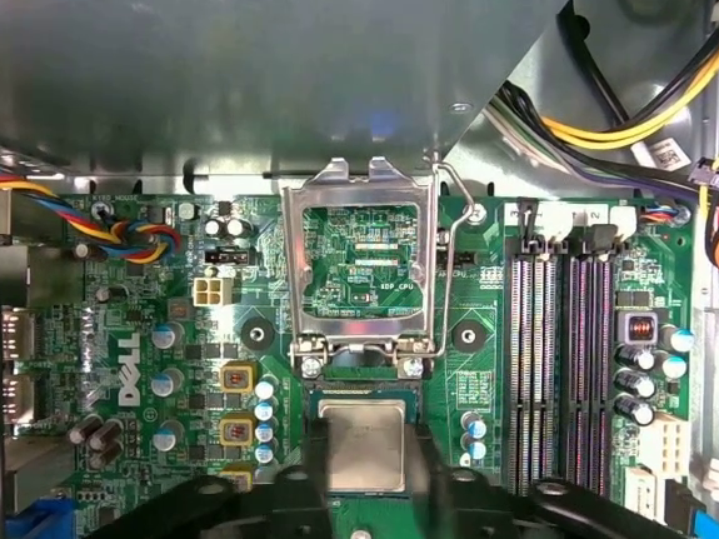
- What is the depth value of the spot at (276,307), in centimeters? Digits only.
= 17.7
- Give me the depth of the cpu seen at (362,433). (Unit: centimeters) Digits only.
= 16.9
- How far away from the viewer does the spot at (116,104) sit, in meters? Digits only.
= 0.107
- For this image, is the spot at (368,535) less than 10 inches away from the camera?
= Yep.
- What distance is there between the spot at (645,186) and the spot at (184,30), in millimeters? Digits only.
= 158
